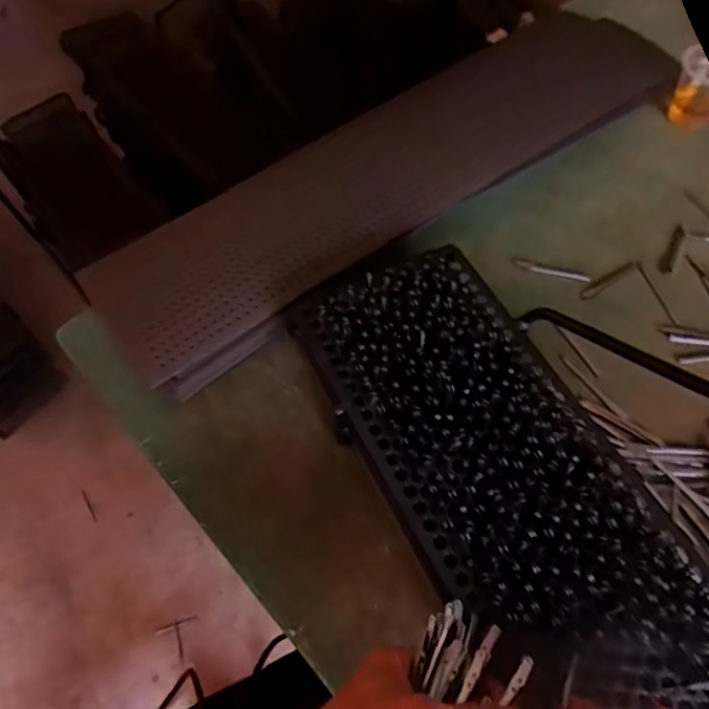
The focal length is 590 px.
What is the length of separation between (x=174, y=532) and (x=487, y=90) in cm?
82.5

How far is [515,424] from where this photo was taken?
0.38m

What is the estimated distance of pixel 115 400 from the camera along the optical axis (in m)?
0.47

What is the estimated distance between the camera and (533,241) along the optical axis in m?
0.57

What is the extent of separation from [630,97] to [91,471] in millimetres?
990

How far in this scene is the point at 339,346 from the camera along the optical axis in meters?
0.42

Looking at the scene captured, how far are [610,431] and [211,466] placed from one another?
1.021 feet

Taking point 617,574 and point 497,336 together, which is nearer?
point 617,574

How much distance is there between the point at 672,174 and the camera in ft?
2.01

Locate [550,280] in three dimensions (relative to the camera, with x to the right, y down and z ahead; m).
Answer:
(0.180, -0.068, 0.545)

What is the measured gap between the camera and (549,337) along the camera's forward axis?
511mm

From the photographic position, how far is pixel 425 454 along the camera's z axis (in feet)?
1.22

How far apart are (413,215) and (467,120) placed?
0.14 meters

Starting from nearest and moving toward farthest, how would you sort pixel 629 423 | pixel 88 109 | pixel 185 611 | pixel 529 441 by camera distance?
pixel 529 441 → pixel 629 423 → pixel 185 611 → pixel 88 109

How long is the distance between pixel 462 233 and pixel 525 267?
7.5 centimetres

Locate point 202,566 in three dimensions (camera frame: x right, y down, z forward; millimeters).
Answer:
(-249, 349, 973)

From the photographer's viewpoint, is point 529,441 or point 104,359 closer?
point 529,441

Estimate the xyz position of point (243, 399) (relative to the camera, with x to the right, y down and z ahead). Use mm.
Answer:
(-91, 37, 485)

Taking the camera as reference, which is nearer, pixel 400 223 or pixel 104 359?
pixel 104 359

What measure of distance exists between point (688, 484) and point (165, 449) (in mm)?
399

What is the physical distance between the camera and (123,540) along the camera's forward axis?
1.00 meters

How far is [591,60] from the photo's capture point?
0.65 m

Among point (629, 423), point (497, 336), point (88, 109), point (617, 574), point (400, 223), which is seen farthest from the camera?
point (88, 109)
